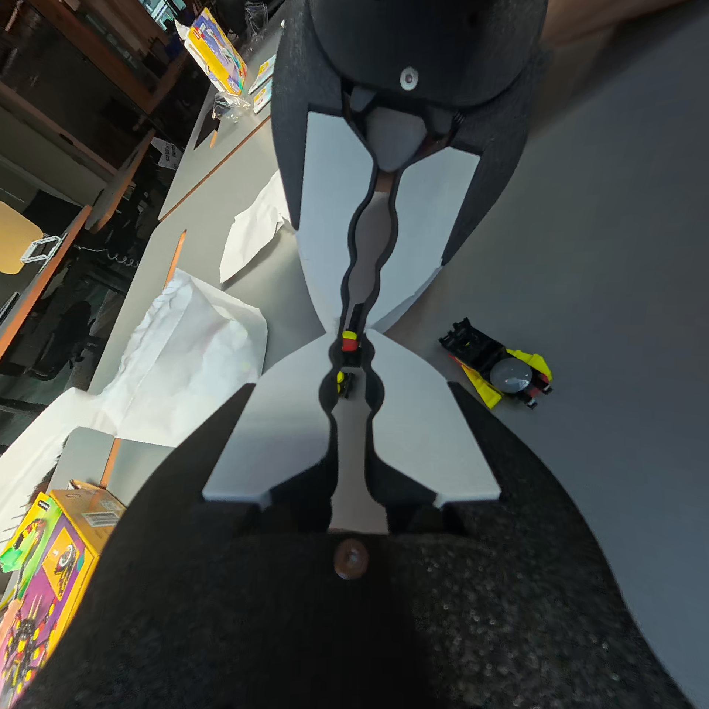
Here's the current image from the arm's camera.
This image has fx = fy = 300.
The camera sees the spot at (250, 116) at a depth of 62.9 centimetres.
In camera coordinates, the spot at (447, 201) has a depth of 11.6 centimetres.
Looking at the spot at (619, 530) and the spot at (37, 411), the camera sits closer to the spot at (619, 530).
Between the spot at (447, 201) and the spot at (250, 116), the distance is 72.5 centimetres.
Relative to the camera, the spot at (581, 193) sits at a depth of 15.9 centimetres.
